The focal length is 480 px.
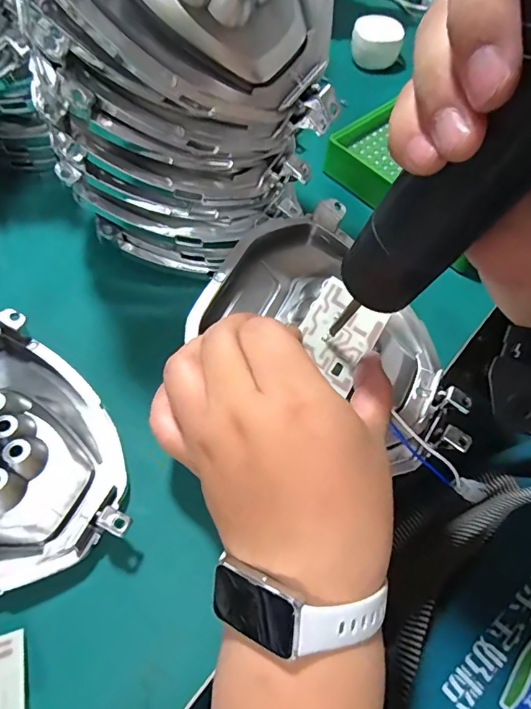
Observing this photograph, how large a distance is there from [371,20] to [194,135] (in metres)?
0.31

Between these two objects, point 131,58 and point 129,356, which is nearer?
point 131,58

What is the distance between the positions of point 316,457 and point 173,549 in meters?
0.11

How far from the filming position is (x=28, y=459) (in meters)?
0.24

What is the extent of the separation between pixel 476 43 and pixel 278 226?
0.576 feet

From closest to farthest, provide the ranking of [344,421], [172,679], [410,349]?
1. [344,421]
2. [172,679]
3. [410,349]

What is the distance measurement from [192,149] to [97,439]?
159 mm

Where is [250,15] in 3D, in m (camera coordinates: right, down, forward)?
(-0.006, -0.148, 0.209)

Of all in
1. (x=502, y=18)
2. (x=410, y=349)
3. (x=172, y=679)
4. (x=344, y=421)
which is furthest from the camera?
(x=410, y=349)

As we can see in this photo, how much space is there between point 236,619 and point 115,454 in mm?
106

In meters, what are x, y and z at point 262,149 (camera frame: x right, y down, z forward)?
(-0.002, -0.110, 0.259)

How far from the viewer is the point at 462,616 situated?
28.4 centimetres

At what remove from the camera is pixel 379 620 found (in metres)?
0.19

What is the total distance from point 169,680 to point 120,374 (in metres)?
0.15

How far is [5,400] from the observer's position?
0.25 m

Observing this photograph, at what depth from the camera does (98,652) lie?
21.7 cm

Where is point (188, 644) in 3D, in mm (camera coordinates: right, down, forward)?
(-36, 134, 222)

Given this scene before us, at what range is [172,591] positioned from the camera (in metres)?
0.23

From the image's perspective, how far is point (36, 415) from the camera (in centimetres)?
25.9

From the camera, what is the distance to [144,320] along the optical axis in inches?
11.92

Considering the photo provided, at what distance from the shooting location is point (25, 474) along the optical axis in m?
0.23

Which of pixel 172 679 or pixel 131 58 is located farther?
pixel 172 679

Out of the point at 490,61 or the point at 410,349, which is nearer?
the point at 490,61
